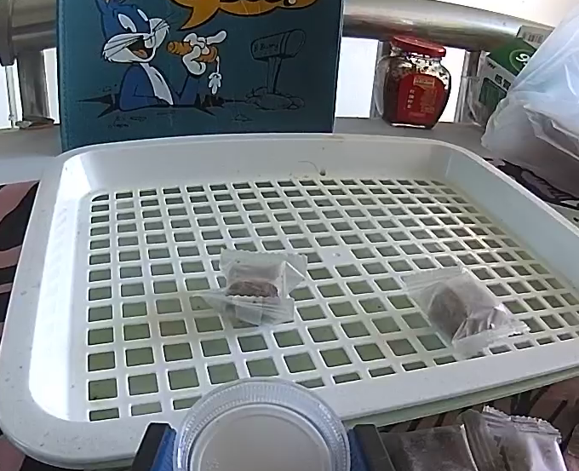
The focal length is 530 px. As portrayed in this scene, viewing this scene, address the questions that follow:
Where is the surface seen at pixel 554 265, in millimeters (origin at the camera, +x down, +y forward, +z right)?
(15, 303, 169)

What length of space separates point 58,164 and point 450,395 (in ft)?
0.868

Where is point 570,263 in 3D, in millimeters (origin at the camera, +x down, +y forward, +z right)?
(13, 291, 175)

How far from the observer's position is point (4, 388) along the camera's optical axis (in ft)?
0.476

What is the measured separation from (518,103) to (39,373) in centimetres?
50.1

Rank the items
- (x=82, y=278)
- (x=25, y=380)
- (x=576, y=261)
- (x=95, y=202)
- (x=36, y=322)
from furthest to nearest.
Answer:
(x=95, y=202) > (x=576, y=261) > (x=82, y=278) > (x=36, y=322) > (x=25, y=380)

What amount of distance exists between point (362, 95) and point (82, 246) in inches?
61.21

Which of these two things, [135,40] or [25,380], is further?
[135,40]

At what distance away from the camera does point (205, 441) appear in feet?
0.396

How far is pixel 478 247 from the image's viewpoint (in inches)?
12.27

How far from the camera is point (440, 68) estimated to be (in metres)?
0.559

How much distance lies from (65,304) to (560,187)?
1.450ft

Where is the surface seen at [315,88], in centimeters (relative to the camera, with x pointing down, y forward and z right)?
(-14.0, 48.2, 2.5)

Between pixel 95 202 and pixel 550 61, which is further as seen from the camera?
pixel 550 61

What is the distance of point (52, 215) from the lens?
9.73 inches

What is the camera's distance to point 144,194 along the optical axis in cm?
33.4

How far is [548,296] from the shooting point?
0.271 m

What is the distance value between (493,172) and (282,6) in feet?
0.774

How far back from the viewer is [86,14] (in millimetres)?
390

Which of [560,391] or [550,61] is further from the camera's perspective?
[550,61]

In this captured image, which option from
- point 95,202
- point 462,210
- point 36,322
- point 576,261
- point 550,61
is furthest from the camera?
point 550,61

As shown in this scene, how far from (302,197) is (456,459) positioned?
8.57 inches

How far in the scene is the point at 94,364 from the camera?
19.3 centimetres
